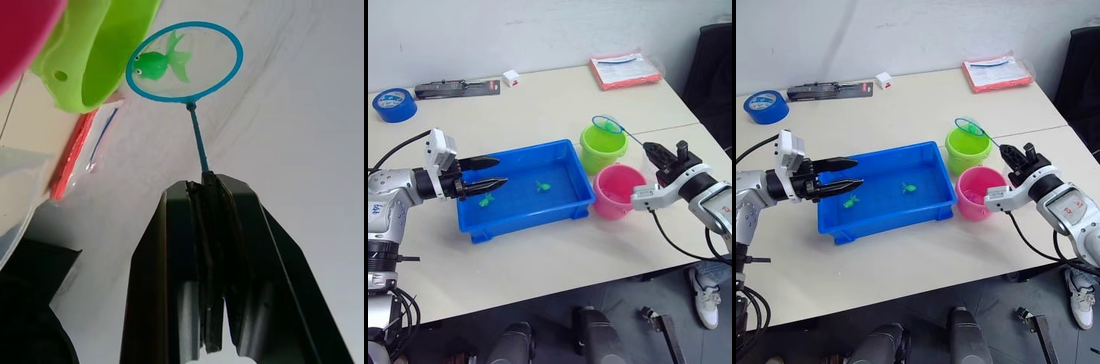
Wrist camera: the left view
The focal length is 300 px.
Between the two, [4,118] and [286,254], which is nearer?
[286,254]

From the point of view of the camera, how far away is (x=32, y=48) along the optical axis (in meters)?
0.098

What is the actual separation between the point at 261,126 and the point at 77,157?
414 millimetres

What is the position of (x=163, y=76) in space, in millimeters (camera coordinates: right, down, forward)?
(-15, -83, 229)

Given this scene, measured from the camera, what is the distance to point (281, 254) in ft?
0.212

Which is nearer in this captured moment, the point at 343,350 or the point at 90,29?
the point at 343,350

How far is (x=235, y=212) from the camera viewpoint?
7.0 centimetres

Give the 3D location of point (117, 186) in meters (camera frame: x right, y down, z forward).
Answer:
(-0.176, 0.013, 0.798)

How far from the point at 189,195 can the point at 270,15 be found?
2.223ft

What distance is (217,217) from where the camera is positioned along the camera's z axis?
0.245 feet

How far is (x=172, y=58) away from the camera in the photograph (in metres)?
0.227

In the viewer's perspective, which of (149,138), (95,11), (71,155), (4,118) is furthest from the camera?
(149,138)

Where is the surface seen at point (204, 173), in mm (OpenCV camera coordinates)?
(7, -3, 93)

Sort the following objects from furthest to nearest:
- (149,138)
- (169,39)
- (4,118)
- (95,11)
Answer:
1. (149,138)
2. (4,118)
3. (169,39)
4. (95,11)

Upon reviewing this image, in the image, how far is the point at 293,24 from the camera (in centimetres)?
62.3

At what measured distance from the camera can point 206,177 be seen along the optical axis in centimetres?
9.1

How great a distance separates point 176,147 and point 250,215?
2.287 feet

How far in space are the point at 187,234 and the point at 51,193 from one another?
582 millimetres

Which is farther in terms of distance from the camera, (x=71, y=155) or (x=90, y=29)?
(x=71, y=155)

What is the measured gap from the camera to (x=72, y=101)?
0.573 ft

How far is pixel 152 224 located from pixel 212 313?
0.025 metres

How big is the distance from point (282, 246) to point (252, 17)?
0.682 m

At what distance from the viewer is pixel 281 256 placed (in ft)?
0.210
